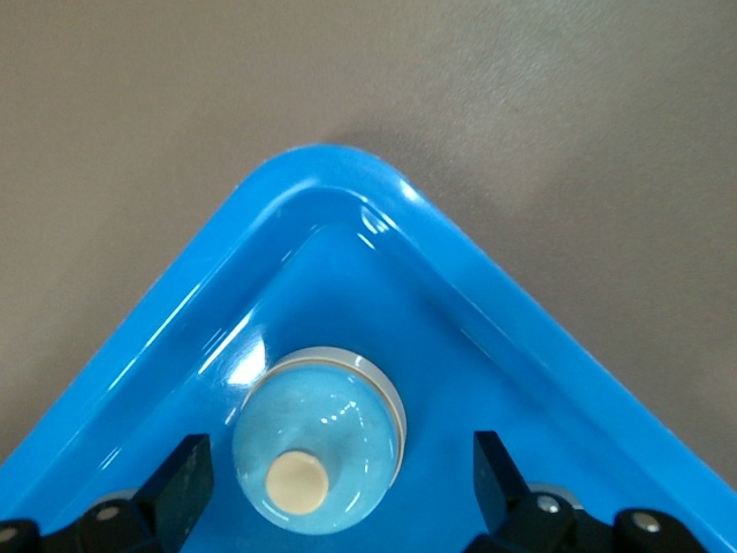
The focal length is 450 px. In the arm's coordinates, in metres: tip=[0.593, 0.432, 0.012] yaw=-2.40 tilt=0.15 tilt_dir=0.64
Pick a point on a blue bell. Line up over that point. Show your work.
Blue bell: at (318, 441)
Spot straight below the gripper: (341, 440)
Gap right in the image ≈ -0.003 m
Gap up in the image ≈ 0.010 m
Image right, in the arm's axes = (cos(yaw), sin(yaw)) = (cos(-2.40), sin(-2.40)) = (-0.737, -0.675)
Image up, in the arm's axes = (-sin(yaw), cos(yaw)) = (0.675, -0.737)
Move = gap right × image right + gap up × image up = -0.003 × (-0.737, -0.675) + 0.010 × (0.675, -0.737) = (0.009, -0.005) m
Target = tip + move = (0.593, 0.432) + (0.009, -0.005) = (0.602, 0.427) m
Length of the move = √(0.009² + (-0.005)²) = 0.010 m
Lined up to begin with (within 0.02 m)? 0.010 < 0.02, so yes
